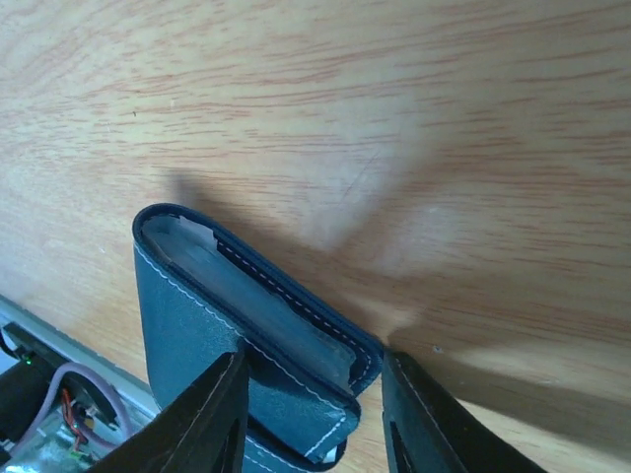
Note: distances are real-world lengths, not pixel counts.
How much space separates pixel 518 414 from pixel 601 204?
52mm

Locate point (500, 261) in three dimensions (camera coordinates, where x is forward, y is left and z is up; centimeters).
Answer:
(6.6, -3.2, -0.5)

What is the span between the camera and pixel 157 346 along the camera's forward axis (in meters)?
0.118

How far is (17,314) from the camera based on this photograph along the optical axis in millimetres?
382

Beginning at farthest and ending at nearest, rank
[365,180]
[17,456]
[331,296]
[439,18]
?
[17,456] > [331,296] > [365,180] > [439,18]

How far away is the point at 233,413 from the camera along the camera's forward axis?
0.062 meters

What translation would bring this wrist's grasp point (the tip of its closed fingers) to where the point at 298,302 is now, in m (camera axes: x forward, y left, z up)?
(0.001, 0.004, 0.017)

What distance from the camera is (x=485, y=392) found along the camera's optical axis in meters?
0.084

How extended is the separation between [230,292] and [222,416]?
37 mm

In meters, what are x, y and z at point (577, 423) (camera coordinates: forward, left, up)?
(0.075, -0.052, -0.037)

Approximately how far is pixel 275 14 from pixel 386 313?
6.5cm

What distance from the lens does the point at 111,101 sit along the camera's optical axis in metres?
0.106

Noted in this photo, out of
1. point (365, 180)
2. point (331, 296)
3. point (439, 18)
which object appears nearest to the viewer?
point (439, 18)

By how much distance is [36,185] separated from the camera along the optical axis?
6.82 inches

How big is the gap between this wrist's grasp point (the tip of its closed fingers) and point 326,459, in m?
0.026

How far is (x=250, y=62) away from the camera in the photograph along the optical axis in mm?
74

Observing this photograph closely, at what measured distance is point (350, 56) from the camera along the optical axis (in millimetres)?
62

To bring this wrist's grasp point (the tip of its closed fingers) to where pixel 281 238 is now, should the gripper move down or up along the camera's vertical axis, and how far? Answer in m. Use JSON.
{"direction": "up", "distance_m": 0.033}

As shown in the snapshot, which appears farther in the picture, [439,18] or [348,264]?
[348,264]

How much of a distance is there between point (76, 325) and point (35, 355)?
160 mm

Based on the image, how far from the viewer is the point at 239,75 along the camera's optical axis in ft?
0.252

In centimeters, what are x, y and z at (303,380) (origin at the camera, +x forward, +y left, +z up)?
(8.5, 0.2, -3.2)

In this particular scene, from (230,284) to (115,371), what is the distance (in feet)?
0.808

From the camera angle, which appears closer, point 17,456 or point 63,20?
point 63,20

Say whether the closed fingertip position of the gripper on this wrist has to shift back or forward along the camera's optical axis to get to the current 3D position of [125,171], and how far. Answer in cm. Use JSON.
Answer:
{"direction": "forward", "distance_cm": 2.6}

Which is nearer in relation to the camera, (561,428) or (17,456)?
(561,428)

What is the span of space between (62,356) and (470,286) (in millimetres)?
386
